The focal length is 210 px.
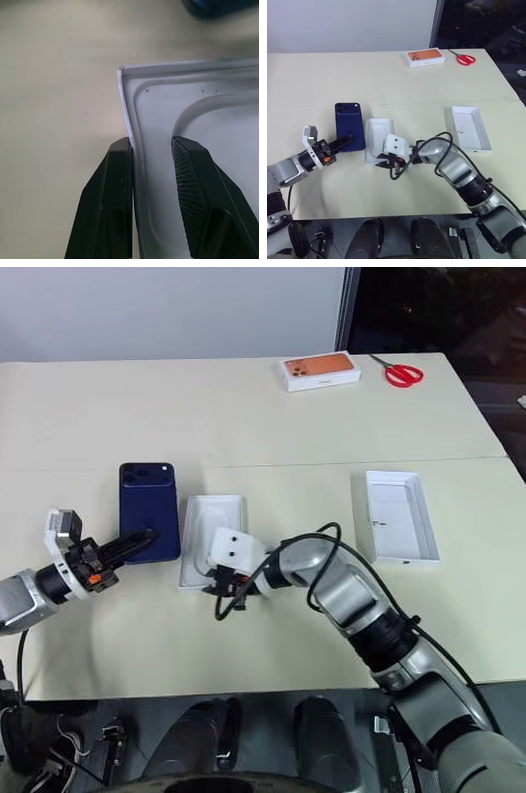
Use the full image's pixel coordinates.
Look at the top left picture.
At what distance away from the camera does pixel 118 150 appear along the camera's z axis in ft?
0.255

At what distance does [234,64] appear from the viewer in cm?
11.6

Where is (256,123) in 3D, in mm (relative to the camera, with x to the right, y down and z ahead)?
(67, -3, 110)

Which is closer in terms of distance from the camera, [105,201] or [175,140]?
[105,201]

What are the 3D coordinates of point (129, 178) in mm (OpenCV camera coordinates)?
(0, 15, 67)

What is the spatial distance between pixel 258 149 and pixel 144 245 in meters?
0.073

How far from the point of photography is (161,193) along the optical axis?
3.61 inches

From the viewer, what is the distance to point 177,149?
82 mm

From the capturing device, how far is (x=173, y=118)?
0.107 m

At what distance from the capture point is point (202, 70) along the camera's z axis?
0.116 metres

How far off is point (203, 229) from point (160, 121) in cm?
5.6

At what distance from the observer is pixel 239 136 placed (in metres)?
0.109

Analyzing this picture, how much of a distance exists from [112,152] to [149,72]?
0.056 meters

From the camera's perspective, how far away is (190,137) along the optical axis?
10.6cm

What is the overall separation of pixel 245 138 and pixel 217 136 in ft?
0.048

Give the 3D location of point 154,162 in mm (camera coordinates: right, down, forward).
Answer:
(12, 15, 98)

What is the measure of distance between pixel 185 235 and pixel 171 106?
0.060 metres

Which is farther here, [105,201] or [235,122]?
[235,122]

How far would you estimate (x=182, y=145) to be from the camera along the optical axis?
0.262 feet

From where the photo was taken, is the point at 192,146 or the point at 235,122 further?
the point at 235,122
